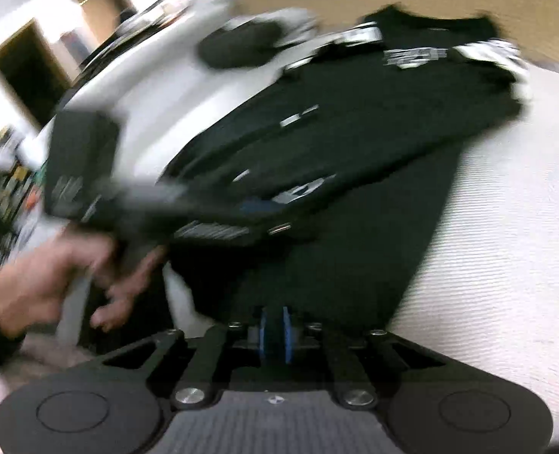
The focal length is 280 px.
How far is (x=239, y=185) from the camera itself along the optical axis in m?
0.28

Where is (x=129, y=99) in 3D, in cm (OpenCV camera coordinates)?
(-32.3, -28.6, 50.8)

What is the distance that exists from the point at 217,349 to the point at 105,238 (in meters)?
0.14

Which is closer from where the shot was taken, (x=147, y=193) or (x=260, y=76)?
(x=147, y=193)

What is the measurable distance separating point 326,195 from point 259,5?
2.330 ft

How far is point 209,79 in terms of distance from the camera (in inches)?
22.90

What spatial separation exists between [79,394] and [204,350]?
0.126 feet

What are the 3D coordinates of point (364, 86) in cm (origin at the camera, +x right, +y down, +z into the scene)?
(10.8, -18.1, 31.9)

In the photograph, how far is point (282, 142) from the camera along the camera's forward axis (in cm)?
30.1

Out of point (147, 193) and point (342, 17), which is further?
point (342, 17)

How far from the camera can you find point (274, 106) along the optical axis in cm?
36.0

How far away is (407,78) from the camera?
30.3 centimetres

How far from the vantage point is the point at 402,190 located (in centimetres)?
21.4

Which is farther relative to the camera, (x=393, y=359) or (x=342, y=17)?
(x=342, y=17)

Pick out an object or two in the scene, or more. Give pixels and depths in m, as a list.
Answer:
- black shirt (350, 137): 0.270 m

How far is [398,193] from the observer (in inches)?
8.41

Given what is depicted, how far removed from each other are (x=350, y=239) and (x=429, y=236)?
0.06 metres

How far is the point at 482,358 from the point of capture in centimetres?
11.9
